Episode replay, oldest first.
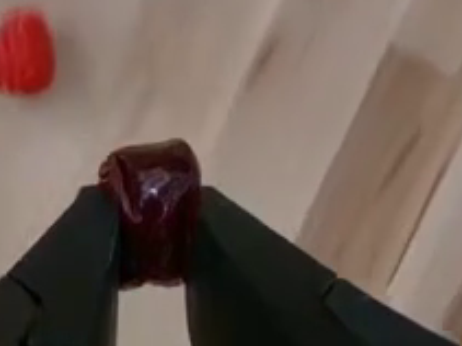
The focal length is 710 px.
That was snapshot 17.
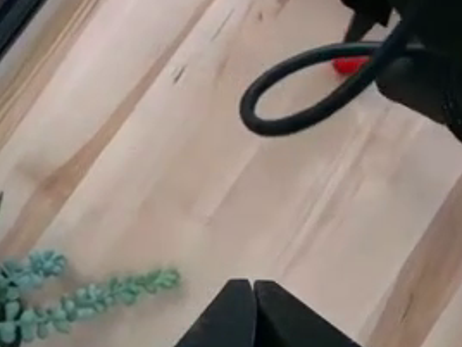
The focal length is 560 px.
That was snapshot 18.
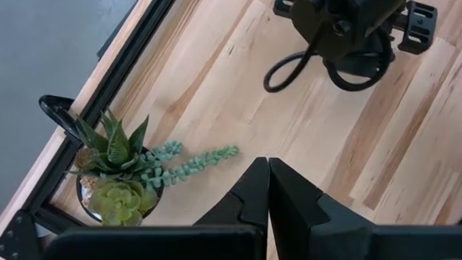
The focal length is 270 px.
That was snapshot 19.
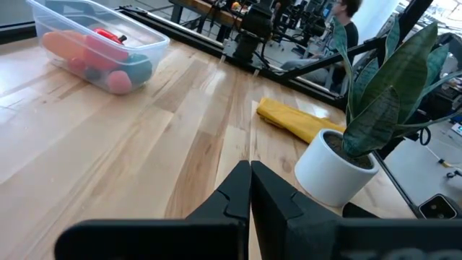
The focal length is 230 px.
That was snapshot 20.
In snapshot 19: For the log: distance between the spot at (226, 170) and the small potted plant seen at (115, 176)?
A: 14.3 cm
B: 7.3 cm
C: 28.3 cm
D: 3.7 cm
A: 14.3 cm
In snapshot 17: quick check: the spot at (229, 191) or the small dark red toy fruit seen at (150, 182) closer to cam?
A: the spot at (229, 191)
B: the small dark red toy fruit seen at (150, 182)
B: the small dark red toy fruit seen at (150, 182)
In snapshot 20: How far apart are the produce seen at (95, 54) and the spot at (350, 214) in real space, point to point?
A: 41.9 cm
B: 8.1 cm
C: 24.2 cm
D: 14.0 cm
A: 41.9 cm
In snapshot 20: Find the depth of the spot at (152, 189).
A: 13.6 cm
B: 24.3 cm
B: 24.3 cm
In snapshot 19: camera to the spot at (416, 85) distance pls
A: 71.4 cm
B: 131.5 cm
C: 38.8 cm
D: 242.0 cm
C: 38.8 cm
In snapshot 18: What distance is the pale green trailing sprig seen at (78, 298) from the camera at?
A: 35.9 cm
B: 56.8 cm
A: 35.9 cm
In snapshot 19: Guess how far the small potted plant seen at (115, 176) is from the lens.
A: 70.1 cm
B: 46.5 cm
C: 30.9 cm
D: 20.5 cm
C: 30.9 cm
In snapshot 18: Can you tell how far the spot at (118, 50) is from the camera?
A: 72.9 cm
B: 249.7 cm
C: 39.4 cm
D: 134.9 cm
C: 39.4 cm
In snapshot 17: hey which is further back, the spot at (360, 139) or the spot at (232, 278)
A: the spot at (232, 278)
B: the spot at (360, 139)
B: the spot at (360, 139)
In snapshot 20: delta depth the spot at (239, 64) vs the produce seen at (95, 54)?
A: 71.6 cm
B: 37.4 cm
B: 37.4 cm
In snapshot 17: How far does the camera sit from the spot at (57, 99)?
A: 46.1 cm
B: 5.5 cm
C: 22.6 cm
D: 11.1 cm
C: 22.6 cm
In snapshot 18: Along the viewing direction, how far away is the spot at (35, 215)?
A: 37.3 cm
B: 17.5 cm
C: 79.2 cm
A: 37.3 cm
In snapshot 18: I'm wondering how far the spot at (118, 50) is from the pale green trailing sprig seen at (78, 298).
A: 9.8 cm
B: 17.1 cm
B: 17.1 cm
